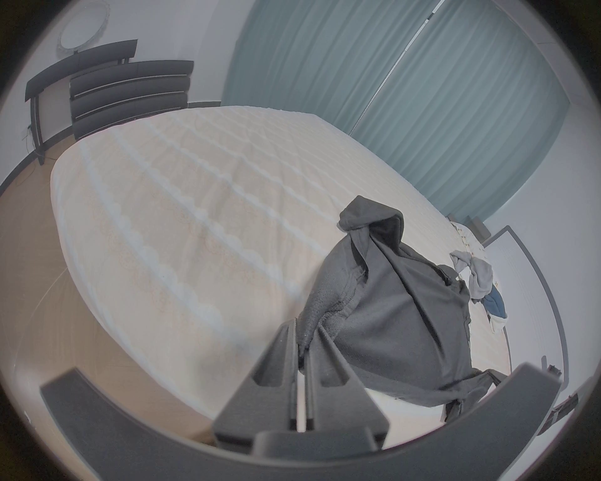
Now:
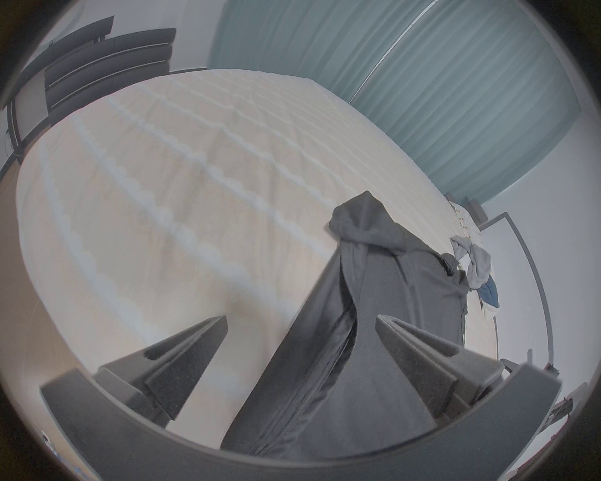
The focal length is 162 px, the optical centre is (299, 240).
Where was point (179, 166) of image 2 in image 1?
[211, 182]
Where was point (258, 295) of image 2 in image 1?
[268, 275]
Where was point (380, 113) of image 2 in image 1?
[380, 142]
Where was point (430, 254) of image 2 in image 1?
[425, 264]
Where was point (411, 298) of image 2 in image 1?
[404, 296]
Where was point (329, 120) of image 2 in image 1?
[329, 151]
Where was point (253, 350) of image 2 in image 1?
[261, 315]
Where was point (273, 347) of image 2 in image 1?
[278, 315]
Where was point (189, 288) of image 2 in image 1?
[216, 263]
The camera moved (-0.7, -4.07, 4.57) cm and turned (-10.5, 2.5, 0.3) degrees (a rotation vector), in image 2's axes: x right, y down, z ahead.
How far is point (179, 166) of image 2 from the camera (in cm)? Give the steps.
Same point in image 1: (211, 182)
Lens distortion: too large to triangulate
Depth by eye ≈ 14.4 cm
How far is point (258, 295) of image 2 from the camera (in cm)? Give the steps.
Same point in image 1: (268, 275)
Lens distortion: small
Without the rotation = (268, 275) rotated by (10.5, -2.5, -0.3) degrees = (261, 245)
Shift in y = 245 - 295 = -50 px
Pixels from centre = 245 - 240 = 5 px
Depth = (focal length × move down - pixels from centre × move ahead) / shift = (162 × (-4.07) - 5 × 4.57) / (-50) = (-659.34 - 22.85) / (-50) = -682.19 / (-50) = 13.6 cm
